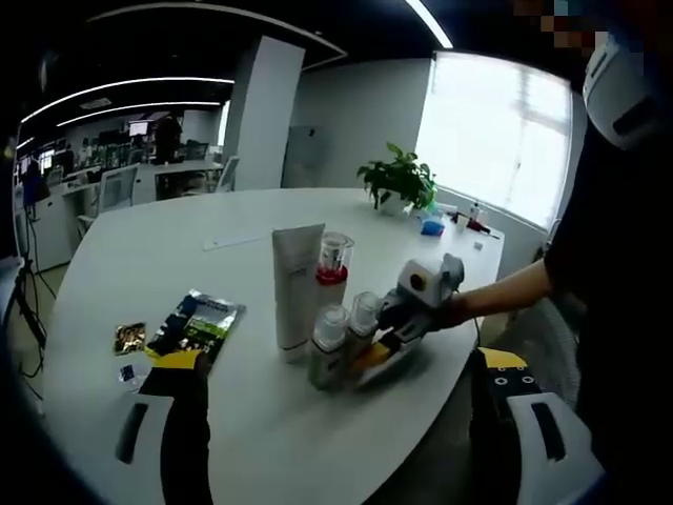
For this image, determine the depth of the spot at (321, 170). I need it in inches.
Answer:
Approx. 132 inches.
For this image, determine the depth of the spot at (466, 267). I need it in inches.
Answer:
Approx. 26 inches.
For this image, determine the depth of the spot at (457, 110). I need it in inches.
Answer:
Approx. 74 inches.
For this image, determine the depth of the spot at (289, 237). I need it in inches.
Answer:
Approx. 8 inches.
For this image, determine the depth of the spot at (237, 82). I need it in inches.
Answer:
Approx. 90 inches.
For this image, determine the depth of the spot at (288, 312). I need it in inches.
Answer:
Approx. 9 inches.
